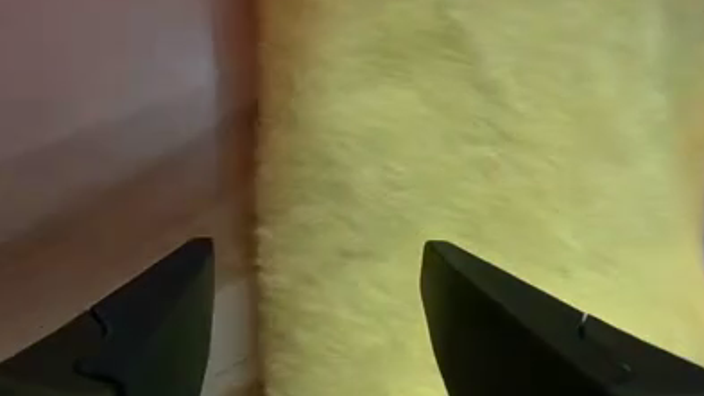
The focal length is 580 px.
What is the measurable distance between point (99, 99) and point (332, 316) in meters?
0.076

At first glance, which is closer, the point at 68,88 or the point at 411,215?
the point at 68,88

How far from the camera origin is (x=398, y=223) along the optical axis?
0.499 feet

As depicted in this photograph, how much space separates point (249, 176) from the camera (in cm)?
13.4

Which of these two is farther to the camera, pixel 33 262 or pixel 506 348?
pixel 33 262

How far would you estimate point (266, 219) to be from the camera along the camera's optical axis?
0.137 meters

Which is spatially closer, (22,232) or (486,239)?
(22,232)

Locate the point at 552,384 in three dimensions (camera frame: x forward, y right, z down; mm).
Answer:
(70, 22, 21)

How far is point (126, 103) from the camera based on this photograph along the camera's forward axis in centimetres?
11.5

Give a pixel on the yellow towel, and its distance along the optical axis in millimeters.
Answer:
(488, 146), 164 millimeters

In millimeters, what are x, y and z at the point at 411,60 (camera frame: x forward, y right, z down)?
(149, 14, -35)

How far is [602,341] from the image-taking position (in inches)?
2.84

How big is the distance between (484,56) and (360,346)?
8.3cm

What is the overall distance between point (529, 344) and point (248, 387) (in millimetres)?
89

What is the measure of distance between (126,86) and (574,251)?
139mm

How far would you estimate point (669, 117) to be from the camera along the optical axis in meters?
0.207

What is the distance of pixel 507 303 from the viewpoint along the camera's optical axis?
0.081 meters

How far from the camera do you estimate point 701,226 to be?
235 mm
